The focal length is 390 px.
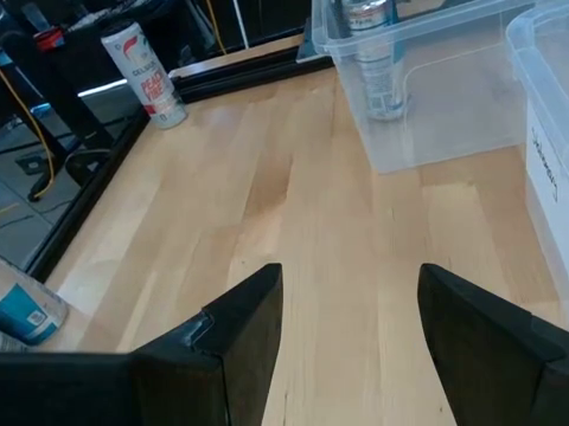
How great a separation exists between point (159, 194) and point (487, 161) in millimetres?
388

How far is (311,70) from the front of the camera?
1.994ft

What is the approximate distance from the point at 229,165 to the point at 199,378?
45.8 centimetres

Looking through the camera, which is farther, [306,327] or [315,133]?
[315,133]

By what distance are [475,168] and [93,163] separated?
0.529m

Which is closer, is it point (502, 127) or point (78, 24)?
point (502, 127)

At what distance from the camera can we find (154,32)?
2.179 metres

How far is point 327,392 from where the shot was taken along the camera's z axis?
0.259 m

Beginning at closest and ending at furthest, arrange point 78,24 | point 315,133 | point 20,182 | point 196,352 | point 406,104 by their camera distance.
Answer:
point 196,352, point 406,104, point 315,133, point 78,24, point 20,182

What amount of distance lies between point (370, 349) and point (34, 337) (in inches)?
12.53

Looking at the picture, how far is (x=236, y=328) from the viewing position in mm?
69

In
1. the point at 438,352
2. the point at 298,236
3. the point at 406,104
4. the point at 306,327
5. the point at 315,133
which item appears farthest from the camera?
the point at 315,133

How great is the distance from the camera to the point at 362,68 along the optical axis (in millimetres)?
312

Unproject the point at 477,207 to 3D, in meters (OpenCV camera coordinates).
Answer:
(0.167, -0.005, 0.322)

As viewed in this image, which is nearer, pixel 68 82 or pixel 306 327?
pixel 306 327

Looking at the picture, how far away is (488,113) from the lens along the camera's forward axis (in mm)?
331

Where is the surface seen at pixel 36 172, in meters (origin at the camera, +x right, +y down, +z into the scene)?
(-1.777, -0.293, 2.834)

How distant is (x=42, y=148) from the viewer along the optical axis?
295.5 cm

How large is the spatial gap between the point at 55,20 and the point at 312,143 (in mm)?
2297

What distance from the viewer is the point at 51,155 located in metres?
2.759

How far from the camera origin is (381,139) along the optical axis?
1.189 ft

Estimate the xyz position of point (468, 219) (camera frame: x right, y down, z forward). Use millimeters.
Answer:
(157, 6, 317)

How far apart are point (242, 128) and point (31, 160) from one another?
3.034 meters
